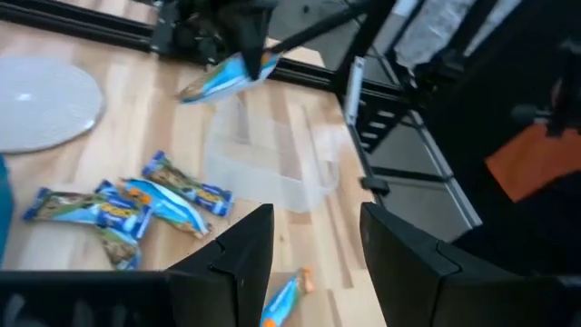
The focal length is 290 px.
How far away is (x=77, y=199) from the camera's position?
13.08 inches

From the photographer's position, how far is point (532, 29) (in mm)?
1810

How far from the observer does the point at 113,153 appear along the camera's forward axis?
42.0cm

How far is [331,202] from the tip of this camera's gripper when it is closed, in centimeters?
41.0

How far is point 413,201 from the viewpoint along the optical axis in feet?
6.41

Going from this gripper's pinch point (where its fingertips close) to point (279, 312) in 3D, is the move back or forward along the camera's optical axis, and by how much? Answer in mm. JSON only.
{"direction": "forward", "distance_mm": 229}

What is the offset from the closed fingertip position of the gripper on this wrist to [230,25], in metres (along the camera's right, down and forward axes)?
(-0.072, -0.159, 0.182)

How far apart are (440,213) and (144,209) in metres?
2.02

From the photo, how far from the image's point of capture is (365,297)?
0.42 metres

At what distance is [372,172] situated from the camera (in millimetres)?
600

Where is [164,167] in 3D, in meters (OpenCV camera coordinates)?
(-0.181, 0.001, 0.414)

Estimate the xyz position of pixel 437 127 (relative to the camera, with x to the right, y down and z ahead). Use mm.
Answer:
(1208, -325, 2449)

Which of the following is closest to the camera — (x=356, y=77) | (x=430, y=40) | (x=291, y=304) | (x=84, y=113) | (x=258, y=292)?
(x=258, y=292)

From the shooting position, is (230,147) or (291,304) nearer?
(291,304)

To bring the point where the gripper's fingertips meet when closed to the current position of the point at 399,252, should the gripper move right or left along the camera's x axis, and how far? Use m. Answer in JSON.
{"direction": "right", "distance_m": 0.017}

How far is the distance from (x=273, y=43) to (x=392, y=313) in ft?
2.68

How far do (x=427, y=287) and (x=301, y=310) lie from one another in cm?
35.3

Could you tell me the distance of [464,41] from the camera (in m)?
0.75

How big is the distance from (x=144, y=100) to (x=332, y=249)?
403 millimetres

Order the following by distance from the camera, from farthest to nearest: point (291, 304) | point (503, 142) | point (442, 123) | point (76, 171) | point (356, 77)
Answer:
point (442, 123) → point (503, 142) → point (356, 77) → point (76, 171) → point (291, 304)

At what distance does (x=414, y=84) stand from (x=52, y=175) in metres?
0.81

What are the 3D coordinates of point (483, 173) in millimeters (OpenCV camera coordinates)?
(1310, 45, 2004)

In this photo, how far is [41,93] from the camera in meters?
0.43

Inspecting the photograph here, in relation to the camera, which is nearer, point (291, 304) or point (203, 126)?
point (291, 304)

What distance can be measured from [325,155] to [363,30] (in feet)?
0.94

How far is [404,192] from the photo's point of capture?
1978 millimetres

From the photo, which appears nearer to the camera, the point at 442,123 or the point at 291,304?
the point at 291,304
